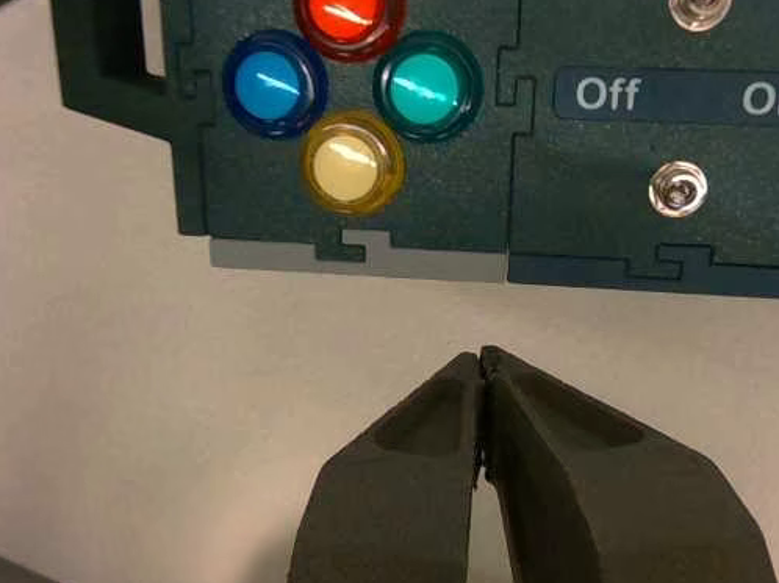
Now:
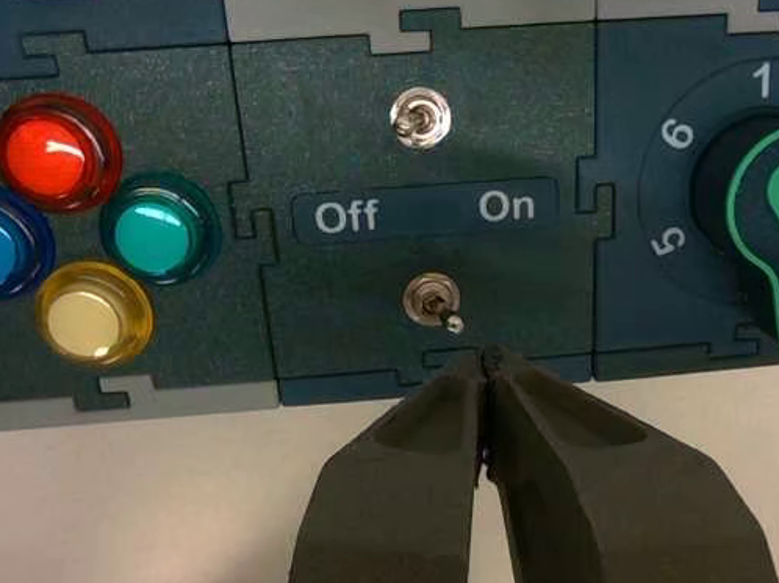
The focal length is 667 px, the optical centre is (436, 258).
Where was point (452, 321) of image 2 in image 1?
[694, 215]
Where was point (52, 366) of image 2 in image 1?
[304, 211]
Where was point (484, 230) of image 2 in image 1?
[744, 123]
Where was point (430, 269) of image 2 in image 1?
[682, 158]
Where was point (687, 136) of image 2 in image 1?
out of view
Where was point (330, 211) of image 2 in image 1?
[592, 87]
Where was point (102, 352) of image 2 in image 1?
[351, 203]
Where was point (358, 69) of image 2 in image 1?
out of view
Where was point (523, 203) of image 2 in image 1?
out of view
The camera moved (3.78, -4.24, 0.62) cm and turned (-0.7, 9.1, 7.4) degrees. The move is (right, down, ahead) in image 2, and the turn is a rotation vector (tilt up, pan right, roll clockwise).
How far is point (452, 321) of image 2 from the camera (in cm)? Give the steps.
In image 1: (694, 215)
Lens distortion: small
Corrected for the turn = (694, 215) rotated by (0.7, -9.1, -7.4) degrees = (571, 184)
Parallax in y = 184 - 321 = -137 px
Pixels from centre = 184 - 258 = -74 px
Depth = (focal length * move down - pixels from centre * move ahead) / parallax = (667 * (-4.24) - (-74) * 0.62) / (-137) = (-2828.08 - (-45.88)) / (-137) = -2782.2 / (-137) = 20.3 cm
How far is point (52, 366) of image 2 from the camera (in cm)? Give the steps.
In image 1: (304, 211)
Lens distortion: small
Corrected for the turn = (304, 211) rotated by (0.7, -9.1, -7.4) degrees = (184, 226)
Parallax in y = 226 - 366 = -140 px
Pixels from centre = 226 - 258 = -32 px
Depth = (focal length * move down - pixels from centre * move ahead) / parallax = (667 * (-4.24) - (-32) * 0.62) / (-140) = (-2828.08 - (-19.84)) / (-140) = -2808.24 / (-140) = 20.1 cm
